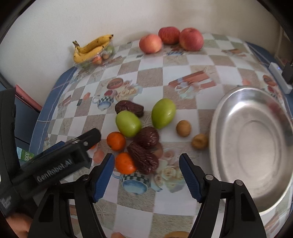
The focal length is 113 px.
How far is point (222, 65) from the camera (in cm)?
19.9
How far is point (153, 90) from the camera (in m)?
0.233
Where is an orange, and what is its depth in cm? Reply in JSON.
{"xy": [125, 163], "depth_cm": 15.7}
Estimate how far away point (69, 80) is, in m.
0.430
